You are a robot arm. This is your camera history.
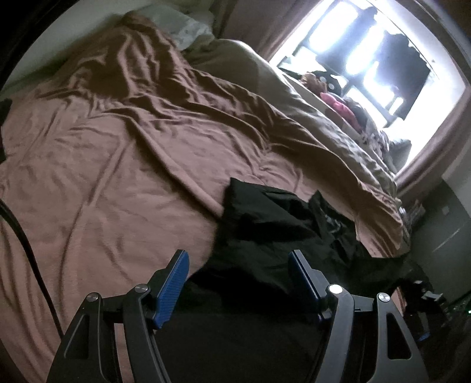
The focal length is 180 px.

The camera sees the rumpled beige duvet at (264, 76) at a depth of 26 inches.
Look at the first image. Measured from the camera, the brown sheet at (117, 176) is 9 inches away.
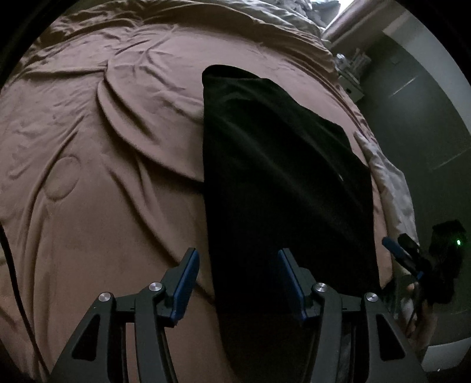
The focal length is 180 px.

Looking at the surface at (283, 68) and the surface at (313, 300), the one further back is the surface at (283, 68).
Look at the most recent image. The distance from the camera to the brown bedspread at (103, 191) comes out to 6 inches.
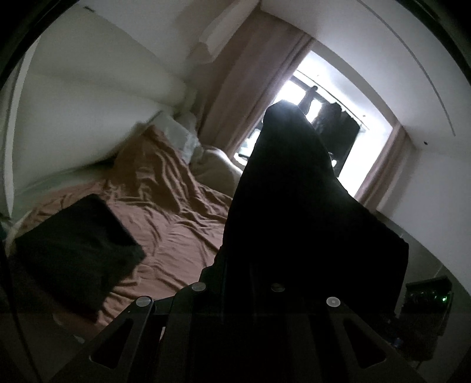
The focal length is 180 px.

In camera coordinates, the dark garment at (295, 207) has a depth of 5 inches.
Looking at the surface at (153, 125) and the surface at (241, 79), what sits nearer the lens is the surface at (153, 125).
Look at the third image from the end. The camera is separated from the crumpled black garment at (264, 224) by 11 inches.
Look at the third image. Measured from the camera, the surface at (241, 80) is 55 inches away.
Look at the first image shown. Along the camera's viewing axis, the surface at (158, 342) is 5 inches out.
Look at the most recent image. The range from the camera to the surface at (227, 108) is 60 inches.
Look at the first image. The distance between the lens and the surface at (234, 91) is 21 inches.
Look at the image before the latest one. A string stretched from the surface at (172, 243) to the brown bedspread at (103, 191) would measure 3 inches.
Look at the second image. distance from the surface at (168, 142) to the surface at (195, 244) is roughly 5 inches
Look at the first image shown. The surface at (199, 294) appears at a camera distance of 7 inches.
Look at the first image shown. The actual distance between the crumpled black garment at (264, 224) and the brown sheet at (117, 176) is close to 9 inches.
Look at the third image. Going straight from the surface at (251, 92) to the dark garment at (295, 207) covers 66 inches.
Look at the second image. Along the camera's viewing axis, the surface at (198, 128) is 8 inches out.
